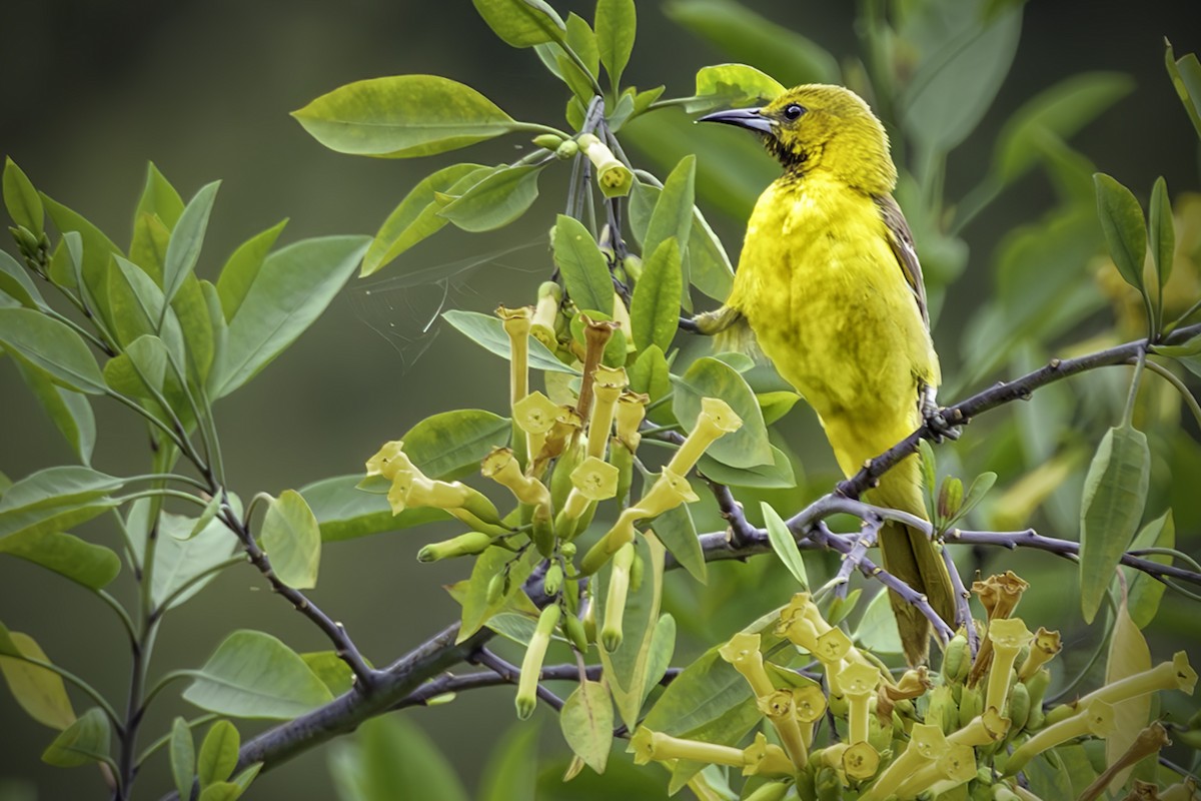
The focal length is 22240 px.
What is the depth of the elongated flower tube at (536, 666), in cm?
635.5
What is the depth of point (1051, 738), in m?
6.371
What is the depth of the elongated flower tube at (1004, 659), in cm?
636.0
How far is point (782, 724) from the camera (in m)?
6.365
